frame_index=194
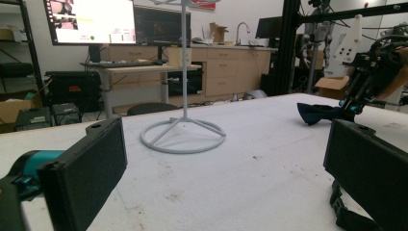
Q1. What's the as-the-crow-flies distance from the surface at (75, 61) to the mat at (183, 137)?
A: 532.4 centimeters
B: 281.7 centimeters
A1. B: 281.7 centimeters

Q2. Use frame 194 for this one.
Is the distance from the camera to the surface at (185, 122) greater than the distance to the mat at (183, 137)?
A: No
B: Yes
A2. B: Yes

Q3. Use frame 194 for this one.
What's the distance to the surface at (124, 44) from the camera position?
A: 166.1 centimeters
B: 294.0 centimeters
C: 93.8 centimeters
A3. A: 166.1 centimeters

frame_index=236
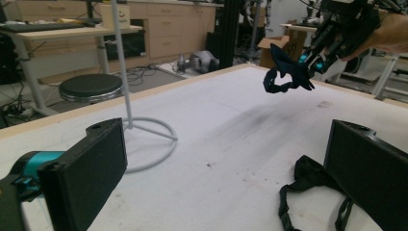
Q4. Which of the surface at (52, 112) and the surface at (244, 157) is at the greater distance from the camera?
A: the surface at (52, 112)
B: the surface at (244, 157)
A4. A: the surface at (52, 112)

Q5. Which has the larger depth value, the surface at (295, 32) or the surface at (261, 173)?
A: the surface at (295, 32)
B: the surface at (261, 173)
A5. A: the surface at (295, 32)

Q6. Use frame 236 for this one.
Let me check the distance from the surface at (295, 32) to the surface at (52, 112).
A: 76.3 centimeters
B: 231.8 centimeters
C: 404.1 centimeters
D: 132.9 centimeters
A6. B: 231.8 centimeters

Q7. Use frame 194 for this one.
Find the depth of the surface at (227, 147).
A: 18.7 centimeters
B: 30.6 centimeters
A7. B: 30.6 centimeters

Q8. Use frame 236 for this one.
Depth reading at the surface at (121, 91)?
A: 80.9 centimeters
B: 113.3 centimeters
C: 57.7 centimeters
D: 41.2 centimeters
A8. B: 113.3 centimeters

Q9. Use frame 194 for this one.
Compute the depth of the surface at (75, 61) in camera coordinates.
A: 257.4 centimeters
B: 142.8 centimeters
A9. A: 257.4 centimeters

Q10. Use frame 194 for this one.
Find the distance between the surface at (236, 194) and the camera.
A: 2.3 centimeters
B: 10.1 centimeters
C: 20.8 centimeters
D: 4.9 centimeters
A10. C: 20.8 centimeters

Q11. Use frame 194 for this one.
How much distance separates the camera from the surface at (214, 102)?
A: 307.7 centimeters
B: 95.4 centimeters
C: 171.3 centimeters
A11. A: 307.7 centimeters

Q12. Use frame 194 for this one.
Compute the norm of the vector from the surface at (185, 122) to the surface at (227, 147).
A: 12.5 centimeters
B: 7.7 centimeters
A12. A: 12.5 centimeters

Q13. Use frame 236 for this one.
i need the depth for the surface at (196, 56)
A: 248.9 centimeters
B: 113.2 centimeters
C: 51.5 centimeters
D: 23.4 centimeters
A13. A: 248.9 centimeters

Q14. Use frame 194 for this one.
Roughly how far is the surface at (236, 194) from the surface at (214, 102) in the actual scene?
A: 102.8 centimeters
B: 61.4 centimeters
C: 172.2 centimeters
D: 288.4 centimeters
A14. D: 288.4 centimeters

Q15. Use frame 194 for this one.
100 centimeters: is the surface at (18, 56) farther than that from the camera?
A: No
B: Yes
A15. B: Yes

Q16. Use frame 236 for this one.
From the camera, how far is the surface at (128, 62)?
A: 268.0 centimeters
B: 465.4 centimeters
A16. A: 268.0 centimeters

